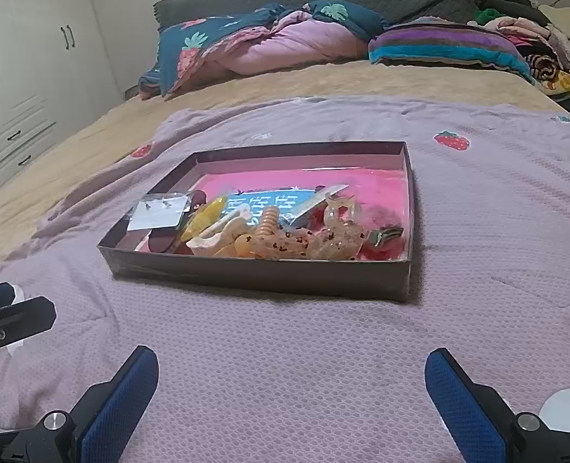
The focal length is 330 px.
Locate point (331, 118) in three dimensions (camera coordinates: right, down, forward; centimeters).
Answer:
(8.3, -20.5, 57.5)

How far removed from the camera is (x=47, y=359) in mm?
242

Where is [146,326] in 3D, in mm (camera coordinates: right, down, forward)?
(-120, 80, 259)

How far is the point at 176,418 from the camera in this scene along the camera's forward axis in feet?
0.609

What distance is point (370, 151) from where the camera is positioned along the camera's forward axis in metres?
0.401

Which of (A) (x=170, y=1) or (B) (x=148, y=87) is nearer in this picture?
(B) (x=148, y=87)

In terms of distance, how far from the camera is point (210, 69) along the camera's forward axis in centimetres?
128.8

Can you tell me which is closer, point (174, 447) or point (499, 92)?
point (174, 447)

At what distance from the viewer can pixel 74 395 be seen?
20.8 cm

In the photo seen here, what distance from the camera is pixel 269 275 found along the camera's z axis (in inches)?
9.95

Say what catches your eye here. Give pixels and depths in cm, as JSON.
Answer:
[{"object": "tangled hair clips", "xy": [294, 240], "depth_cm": 26.0}]

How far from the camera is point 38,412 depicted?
0.194 metres

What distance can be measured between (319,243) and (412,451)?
0.154 meters

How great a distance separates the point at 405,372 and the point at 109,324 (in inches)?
10.00

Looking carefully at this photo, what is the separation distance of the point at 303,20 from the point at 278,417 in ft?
4.862

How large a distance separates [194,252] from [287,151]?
0.210 m

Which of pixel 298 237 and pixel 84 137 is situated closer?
pixel 298 237

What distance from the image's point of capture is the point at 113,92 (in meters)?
2.494
